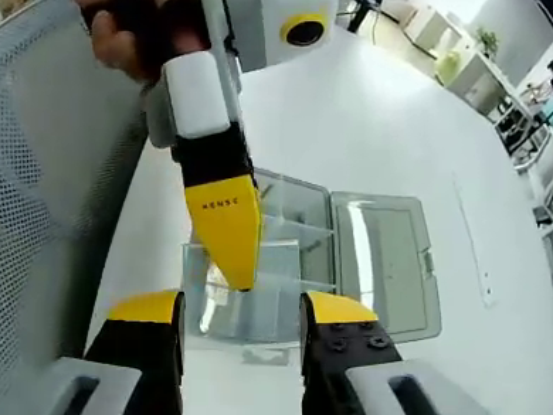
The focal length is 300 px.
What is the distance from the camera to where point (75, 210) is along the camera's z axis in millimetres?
225

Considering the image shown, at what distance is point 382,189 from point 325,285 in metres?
0.237

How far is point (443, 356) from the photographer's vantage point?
1.121 feet

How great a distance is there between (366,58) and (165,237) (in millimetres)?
680

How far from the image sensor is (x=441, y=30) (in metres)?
3.326

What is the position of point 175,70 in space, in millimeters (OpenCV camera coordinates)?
(-37, -51, 98)

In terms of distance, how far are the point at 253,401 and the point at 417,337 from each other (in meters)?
0.162

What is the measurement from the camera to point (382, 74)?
67.7 centimetres

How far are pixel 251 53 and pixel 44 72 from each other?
6.72 inches

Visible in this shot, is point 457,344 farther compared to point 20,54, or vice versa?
point 457,344

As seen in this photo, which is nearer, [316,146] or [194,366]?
[194,366]

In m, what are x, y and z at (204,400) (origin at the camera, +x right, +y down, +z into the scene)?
(-0.052, 0.167, 0.211)

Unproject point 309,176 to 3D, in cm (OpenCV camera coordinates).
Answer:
(4.3, -3.9, 38.2)

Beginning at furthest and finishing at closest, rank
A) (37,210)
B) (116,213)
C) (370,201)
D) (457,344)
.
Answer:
1. (457,344)
2. (370,201)
3. (116,213)
4. (37,210)

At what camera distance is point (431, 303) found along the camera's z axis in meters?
0.272

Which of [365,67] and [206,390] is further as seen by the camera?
[365,67]

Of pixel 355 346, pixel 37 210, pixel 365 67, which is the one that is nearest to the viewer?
pixel 355 346

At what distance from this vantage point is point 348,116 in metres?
0.492

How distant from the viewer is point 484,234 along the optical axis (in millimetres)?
539

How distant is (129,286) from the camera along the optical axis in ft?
0.749

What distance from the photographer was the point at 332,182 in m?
0.394

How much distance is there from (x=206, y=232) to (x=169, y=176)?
0.206 meters

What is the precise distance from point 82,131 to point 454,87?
13.521ft
